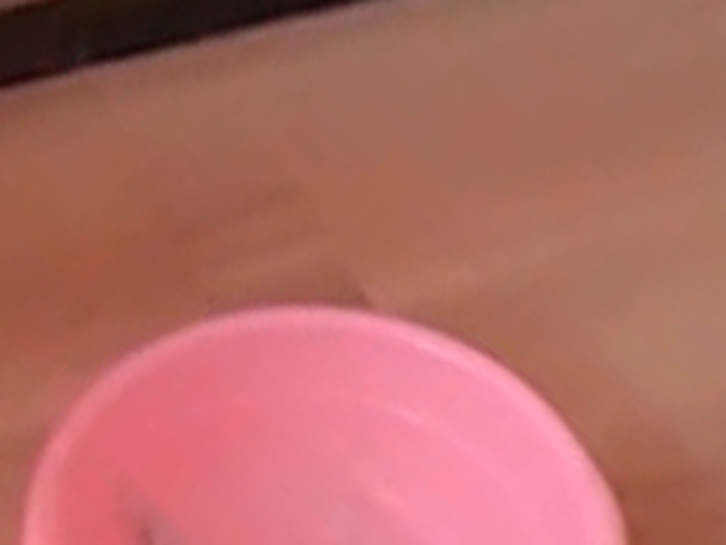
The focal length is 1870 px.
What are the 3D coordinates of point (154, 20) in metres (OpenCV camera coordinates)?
(-0.197, -0.237, 1.768)

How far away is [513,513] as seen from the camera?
4.487 ft

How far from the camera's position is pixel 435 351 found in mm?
1385

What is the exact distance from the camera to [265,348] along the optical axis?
4.482ft

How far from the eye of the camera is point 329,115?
1.75 meters

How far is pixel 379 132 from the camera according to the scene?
1.77 m

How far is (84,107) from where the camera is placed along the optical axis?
5.614 feet

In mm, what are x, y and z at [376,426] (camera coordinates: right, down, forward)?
(10, 115, 1395)

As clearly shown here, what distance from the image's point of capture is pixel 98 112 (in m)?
1.71

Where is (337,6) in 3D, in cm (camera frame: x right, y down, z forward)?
(-2.6, -26.0, 186.2)

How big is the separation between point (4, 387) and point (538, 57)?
657 millimetres

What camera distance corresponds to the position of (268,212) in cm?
166.6

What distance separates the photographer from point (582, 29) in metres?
1.94

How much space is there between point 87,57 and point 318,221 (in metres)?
0.28
